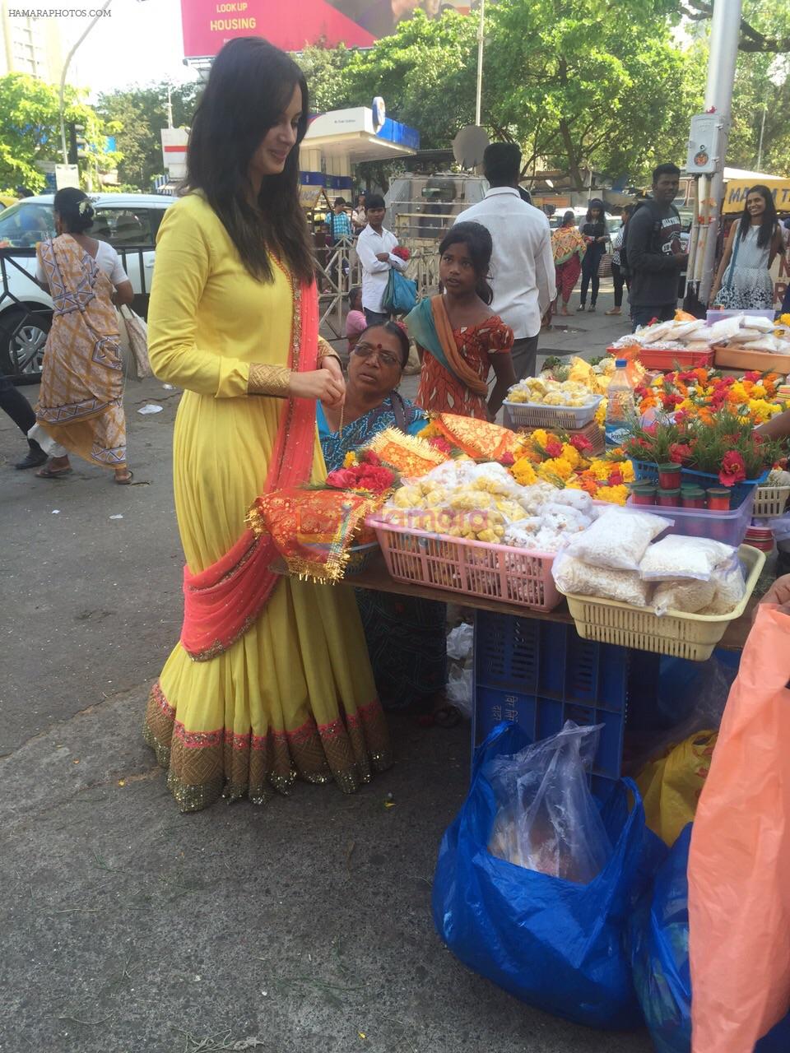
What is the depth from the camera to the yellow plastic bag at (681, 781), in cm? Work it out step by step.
Opposite edges: (703, 730), (667, 846)
Actual span across the line of sight ≈ 31.6 cm
Apparent span = √((703 - 667)² + (846 - 730)²) = 121 px
Focal length ≈ 840 px
Depth = focal length · actual span / apparent span = 840 · 31.6 / 121 = 219.4 cm
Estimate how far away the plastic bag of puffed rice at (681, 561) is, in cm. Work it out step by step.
Opposite edges: (641, 559), (736, 557)
Actual span across the line of sight ≈ 19.6 cm
Apparent span = √((736 - 641)² + (559 - 557)²) = 95 px
Depth = focal length · actual span / apparent span = 840 · 19.6 / 95 = 173.3 cm
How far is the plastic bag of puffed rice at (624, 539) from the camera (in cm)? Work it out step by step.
Opposite edges: (564, 549), (671, 524)
Actual span across the line of sight ≈ 23.4 cm
Apparent span = √((671 - 564)² + (549 - 524)²) = 110 px
Depth = focal length · actual span / apparent span = 840 · 23.4 / 110 = 178.7 cm
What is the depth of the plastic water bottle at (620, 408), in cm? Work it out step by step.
Opposite edges: (622, 358), (618, 446)
Actual span across the line of sight ≈ 34.3 cm
Apparent span = √((622 - 618)² + (446 - 358)²) = 88 px
Depth = focal length · actual span / apparent span = 840 · 34.3 / 88 = 327.4 cm
